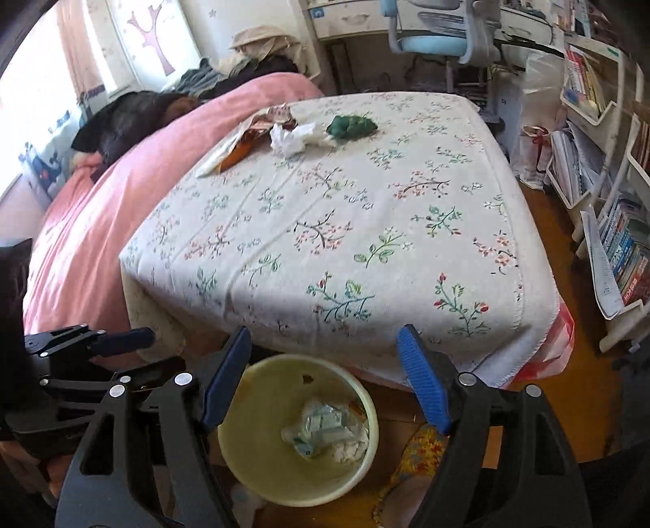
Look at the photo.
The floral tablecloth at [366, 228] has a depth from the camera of 19.6 cm.
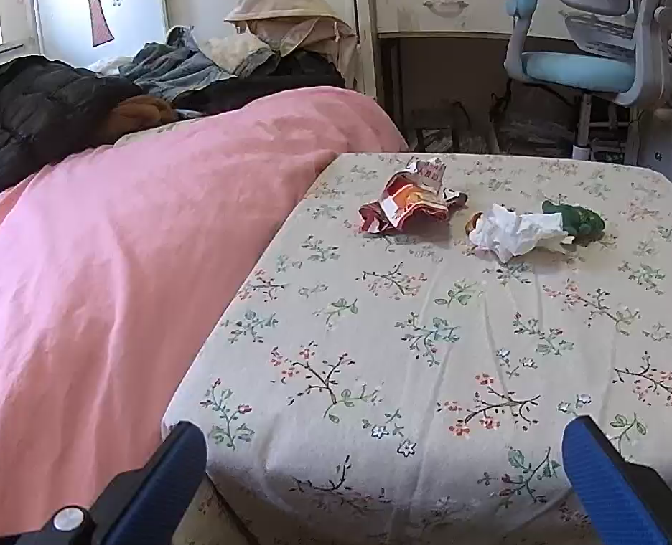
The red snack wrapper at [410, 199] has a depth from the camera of 40.6 cm.
